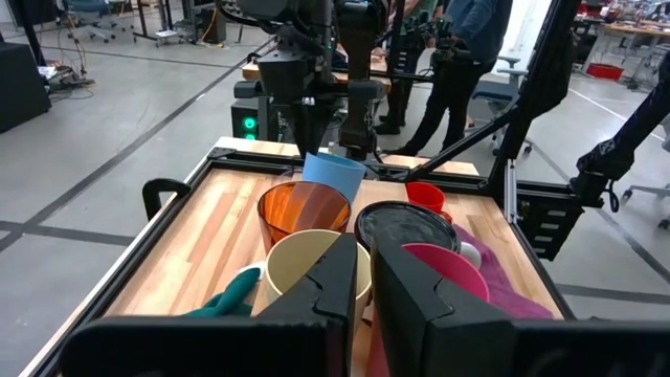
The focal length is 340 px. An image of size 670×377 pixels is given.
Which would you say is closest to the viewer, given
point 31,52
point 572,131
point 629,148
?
point 629,148

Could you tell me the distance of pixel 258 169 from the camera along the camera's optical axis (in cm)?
85.8

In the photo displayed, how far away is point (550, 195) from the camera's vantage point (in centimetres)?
86.6

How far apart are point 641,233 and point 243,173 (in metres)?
2.765

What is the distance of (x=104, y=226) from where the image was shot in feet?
6.196

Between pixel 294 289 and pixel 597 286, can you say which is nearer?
pixel 294 289

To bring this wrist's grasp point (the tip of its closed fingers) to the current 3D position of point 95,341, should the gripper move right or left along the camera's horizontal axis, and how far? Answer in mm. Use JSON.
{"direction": "left", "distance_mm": 35}

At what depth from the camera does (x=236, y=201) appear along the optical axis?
74.9 cm

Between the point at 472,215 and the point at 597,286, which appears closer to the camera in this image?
the point at 472,215

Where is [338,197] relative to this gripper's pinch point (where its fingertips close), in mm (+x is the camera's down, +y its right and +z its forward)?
(-13, -9, 246)

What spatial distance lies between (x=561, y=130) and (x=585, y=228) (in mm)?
1843

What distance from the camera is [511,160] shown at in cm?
81.4

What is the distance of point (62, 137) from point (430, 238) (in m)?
3.311

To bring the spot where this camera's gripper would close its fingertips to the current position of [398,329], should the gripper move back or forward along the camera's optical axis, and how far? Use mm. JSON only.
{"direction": "back", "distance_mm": 35}

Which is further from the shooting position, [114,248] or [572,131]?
[572,131]

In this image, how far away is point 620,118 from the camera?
166.65 inches

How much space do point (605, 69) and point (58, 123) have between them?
756.1 centimetres

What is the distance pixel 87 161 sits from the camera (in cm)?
242.3

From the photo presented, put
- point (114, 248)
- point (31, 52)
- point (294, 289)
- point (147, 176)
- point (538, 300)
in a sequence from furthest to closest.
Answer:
point (31, 52) > point (147, 176) > point (114, 248) > point (538, 300) > point (294, 289)

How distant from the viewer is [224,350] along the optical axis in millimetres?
35

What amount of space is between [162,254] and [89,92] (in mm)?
3841

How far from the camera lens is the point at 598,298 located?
1762mm

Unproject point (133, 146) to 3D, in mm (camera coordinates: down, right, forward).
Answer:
(-359, -1618, 2675)

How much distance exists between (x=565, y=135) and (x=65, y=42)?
6.460 meters

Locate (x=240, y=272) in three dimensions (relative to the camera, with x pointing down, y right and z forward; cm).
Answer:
(13.9, -16.5, 57.8)

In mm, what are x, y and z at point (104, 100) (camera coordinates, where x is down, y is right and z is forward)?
(-916, -2337, 3368)

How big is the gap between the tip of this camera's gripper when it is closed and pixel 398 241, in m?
0.201
